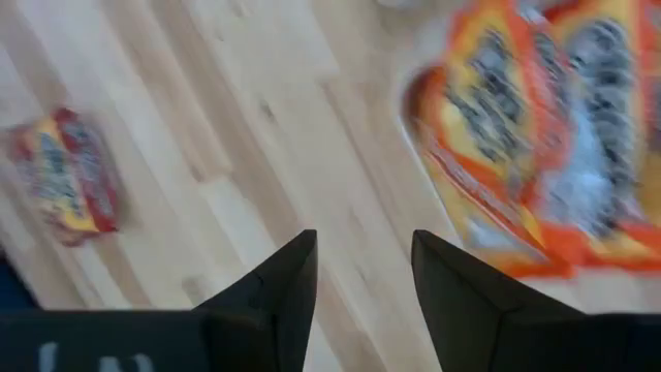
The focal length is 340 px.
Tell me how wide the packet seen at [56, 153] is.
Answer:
roughly 8.1 centimeters
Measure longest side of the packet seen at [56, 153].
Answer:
roughly 11.7 centimeters
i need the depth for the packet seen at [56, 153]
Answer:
roughly 31.0 centimeters
